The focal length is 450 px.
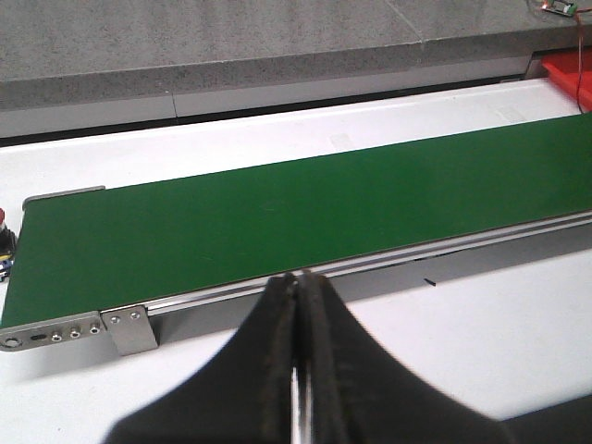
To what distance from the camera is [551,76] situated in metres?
0.752

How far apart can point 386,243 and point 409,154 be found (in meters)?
0.143

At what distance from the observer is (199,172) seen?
59.9cm

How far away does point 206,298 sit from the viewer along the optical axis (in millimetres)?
392

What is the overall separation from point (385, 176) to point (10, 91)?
0.481 meters

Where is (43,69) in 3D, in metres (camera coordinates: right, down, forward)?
(-0.326, -0.169, 0.587)

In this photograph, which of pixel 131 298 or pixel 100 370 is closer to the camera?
pixel 131 298

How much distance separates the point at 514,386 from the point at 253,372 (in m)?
0.404

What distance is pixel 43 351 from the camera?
41.5cm

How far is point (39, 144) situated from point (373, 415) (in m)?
0.688

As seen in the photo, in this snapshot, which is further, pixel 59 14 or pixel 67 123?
pixel 59 14

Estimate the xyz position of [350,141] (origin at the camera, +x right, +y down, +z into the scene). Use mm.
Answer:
(77, -85, 650)

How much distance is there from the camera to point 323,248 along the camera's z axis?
1.374 ft

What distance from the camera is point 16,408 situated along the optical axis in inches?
14.90

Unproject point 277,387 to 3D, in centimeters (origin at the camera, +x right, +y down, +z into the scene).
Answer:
(-0.3, 2.8, 6.9)

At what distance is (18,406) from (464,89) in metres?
0.729

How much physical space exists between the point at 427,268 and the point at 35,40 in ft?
2.012

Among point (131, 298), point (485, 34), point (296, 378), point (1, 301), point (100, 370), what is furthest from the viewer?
point (485, 34)

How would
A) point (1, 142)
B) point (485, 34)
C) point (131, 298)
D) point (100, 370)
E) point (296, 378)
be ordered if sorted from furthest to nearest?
point (485, 34)
point (1, 142)
point (100, 370)
point (131, 298)
point (296, 378)

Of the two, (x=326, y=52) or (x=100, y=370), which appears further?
(x=326, y=52)

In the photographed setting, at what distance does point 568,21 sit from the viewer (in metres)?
0.729

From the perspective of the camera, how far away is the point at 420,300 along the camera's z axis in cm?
46.1

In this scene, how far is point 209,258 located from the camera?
409 millimetres
